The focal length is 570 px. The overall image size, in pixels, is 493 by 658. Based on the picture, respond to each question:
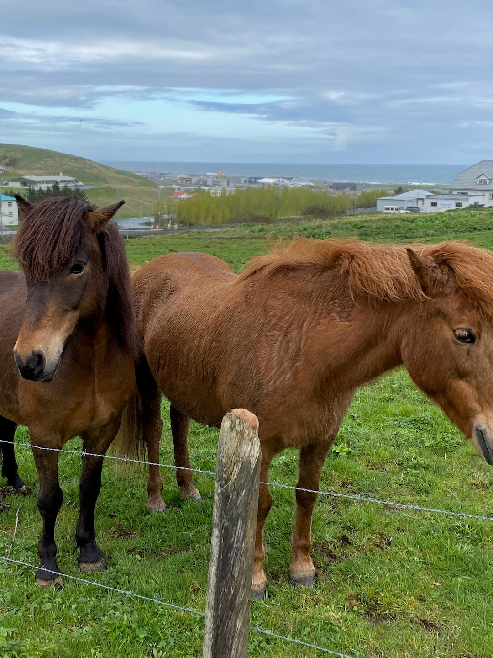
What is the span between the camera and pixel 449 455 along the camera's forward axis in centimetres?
631

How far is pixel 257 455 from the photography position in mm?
2124

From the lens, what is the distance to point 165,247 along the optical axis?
30.4 metres

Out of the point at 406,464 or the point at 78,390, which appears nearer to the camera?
the point at 78,390

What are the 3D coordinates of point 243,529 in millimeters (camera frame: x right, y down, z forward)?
(-16, 746, 2176)

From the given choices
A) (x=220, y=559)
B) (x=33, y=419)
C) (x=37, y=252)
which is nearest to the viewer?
(x=220, y=559)

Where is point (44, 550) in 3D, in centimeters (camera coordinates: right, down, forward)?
(-149, 162, 417)

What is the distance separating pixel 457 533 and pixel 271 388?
7.13 feet

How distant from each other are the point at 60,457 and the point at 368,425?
3.69m

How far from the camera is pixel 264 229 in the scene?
42072mm

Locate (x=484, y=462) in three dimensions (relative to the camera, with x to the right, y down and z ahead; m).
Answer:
(2.50, 1.39, 6.30)

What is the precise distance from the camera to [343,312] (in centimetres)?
369

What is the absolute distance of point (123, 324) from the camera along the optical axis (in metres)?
4.07

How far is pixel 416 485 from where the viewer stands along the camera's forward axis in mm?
5642

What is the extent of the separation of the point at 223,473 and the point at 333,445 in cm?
429

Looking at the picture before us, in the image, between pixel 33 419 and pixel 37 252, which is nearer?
pixel 37 252

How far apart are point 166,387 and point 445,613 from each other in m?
2.61

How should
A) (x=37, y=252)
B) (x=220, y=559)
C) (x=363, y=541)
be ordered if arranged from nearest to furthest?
(x=220, y=559) → (x=37, y=252) → (x=363, y=541)

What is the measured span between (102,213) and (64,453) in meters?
3.75

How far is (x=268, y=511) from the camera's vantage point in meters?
4.12

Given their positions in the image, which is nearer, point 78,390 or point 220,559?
point 220,559

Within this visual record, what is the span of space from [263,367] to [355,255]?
958 mm

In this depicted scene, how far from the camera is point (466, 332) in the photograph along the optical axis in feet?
10.7
